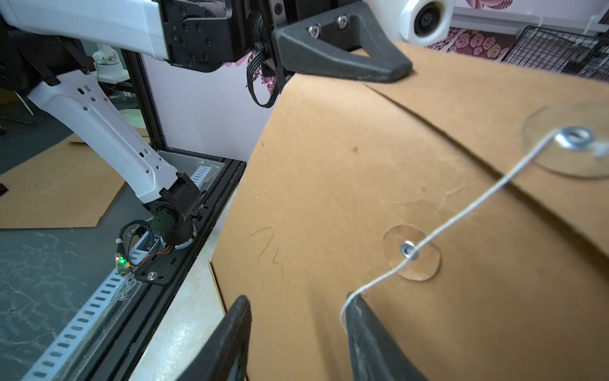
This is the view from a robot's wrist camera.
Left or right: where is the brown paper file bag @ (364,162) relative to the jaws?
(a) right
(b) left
a
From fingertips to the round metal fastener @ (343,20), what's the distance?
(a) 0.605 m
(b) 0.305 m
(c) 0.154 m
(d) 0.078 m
c
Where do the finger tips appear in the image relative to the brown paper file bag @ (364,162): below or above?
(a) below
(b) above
a
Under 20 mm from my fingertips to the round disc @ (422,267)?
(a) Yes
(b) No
b
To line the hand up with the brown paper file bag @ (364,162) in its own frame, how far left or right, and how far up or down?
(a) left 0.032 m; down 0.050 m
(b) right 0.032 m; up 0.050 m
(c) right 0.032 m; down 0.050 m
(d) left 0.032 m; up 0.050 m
b
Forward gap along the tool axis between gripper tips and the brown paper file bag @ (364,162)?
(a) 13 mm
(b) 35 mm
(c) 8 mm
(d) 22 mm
b
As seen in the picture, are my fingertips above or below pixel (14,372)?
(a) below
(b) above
b
